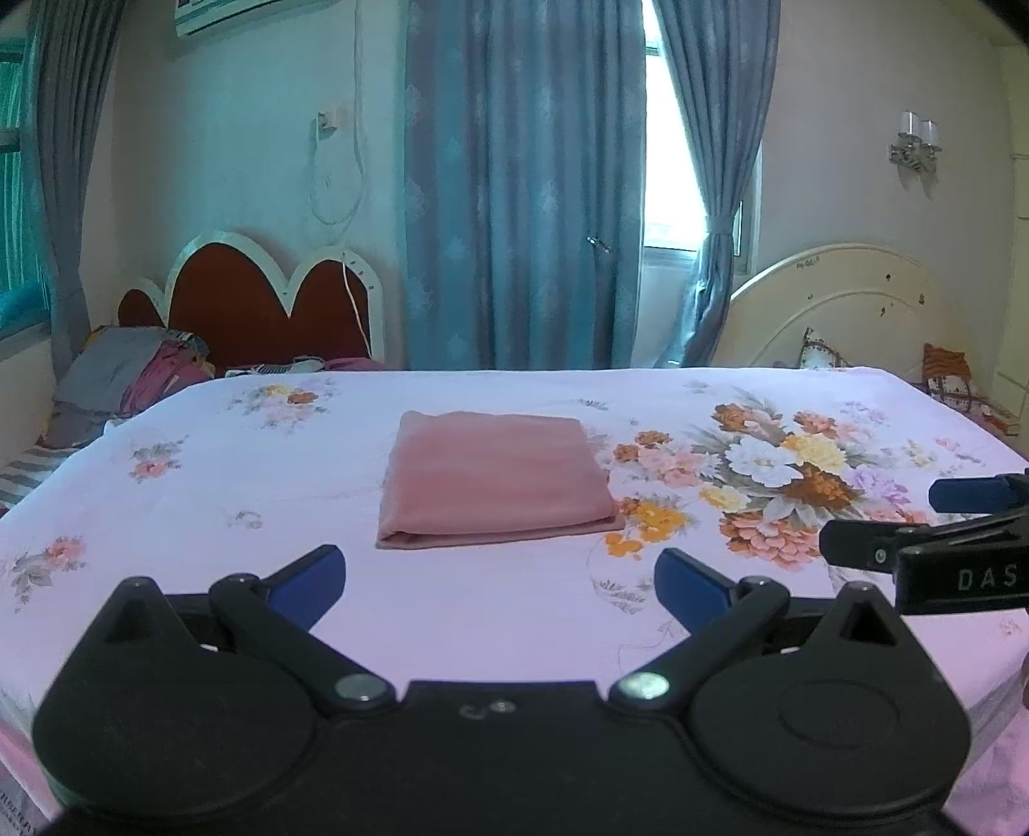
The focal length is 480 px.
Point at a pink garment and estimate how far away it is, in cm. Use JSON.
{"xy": [466, 477], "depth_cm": 50.8}
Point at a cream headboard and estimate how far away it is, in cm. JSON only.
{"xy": [873, 303], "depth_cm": 154.1}
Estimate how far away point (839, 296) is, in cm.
155.6
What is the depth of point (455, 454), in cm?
55.0
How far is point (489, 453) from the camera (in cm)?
56.7
